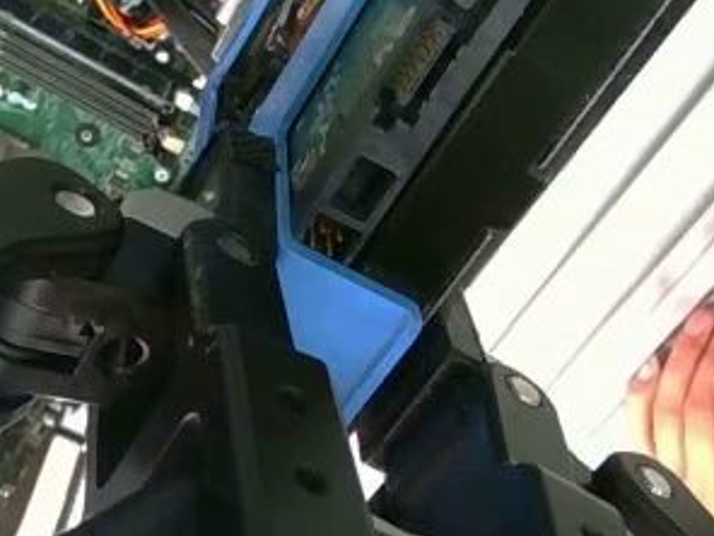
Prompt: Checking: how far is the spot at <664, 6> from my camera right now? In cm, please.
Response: roughly 11.6 cm

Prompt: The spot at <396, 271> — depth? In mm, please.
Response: roughly 133 mm

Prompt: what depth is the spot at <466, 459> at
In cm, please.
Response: roughly 11.8 cm

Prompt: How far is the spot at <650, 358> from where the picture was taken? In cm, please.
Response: roughly 52.2 cm

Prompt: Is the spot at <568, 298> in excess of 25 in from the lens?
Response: no

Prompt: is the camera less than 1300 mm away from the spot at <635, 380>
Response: yes

